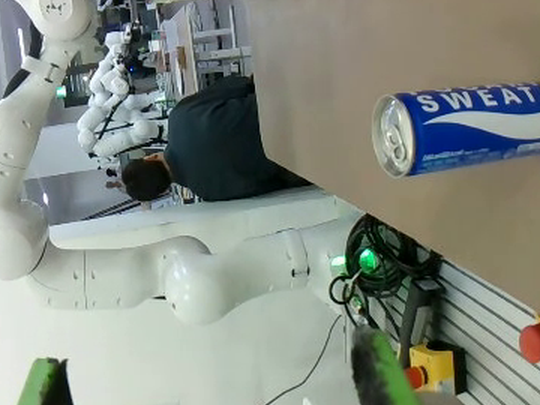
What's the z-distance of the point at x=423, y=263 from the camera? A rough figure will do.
84 centimetres
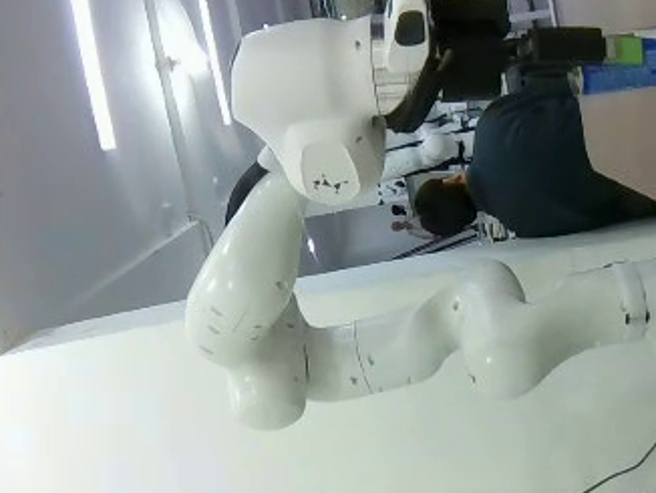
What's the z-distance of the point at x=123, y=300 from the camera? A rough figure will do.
340 centimetres
